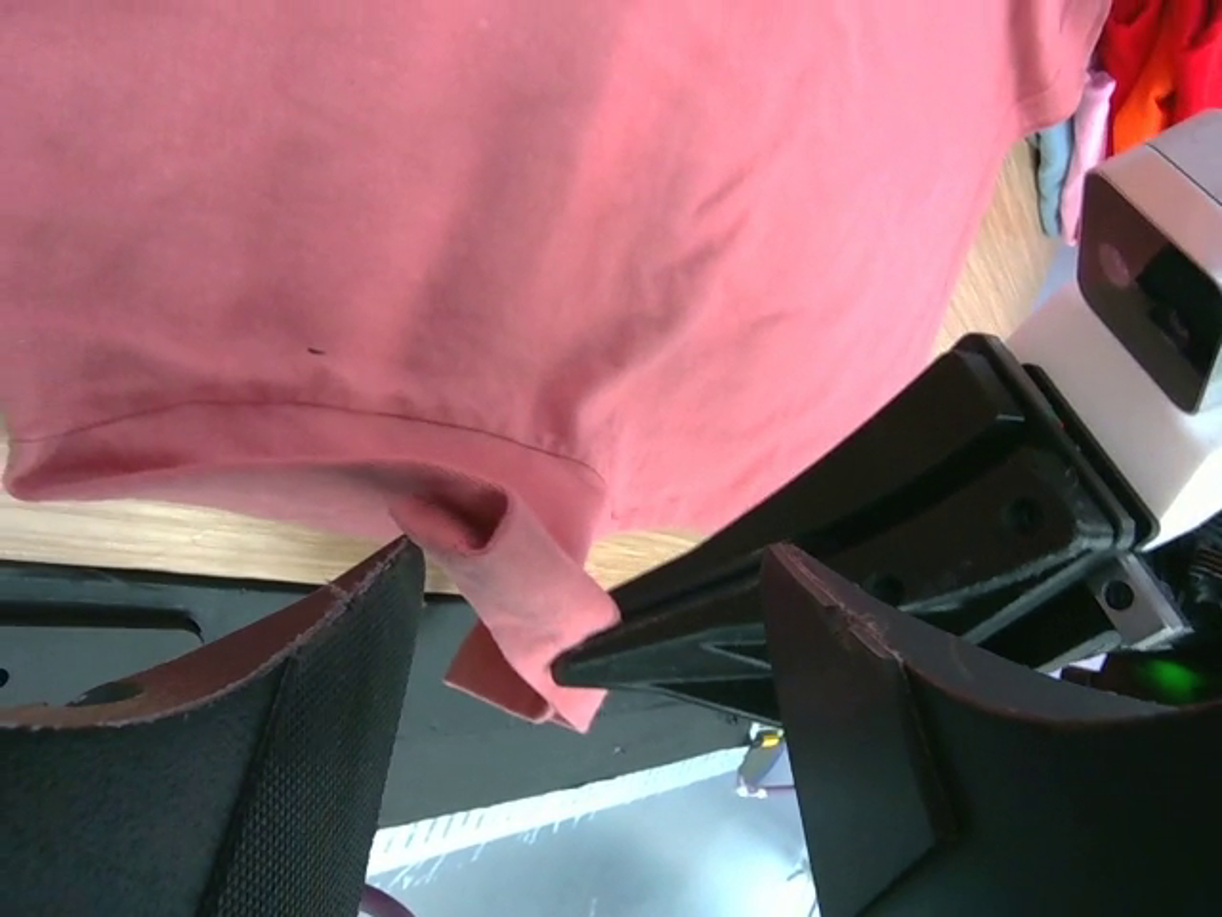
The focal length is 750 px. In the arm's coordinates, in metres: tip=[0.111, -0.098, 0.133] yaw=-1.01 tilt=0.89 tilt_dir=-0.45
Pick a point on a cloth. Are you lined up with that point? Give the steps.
Cloth: at (510, 281)
Going straight down, the gripper lands at: (295, 395)
Gap right in the picture ≈ 0.086 m
Gap up in the picture ≈ 0.022 m
Picture right, in the arm's axes = (cos(yaw), sin(yaw)) = (cos(-1.01), sin(-1.01)) = (0.532, -0.847)
Picture up, in the arm's axes = (-sin(yaw), cos(yaw)) = (0.847, 0.532)
Move = gap right * picture right + gap up * picture up = 0.086 * (0.532, -0.847) + 0.022 * (0.847, 0.532) = (0.064, -0.061) m
New position = tip + move = (0.111, -0.098) + (0.064, -0.061) = (0.175, -0.159) m
Distance to move = sqrt(0.064^2 + (-0.061)^2) = 0.088 m
Lined up (within 0.02 m)? 0.088 >= 0.02, so no
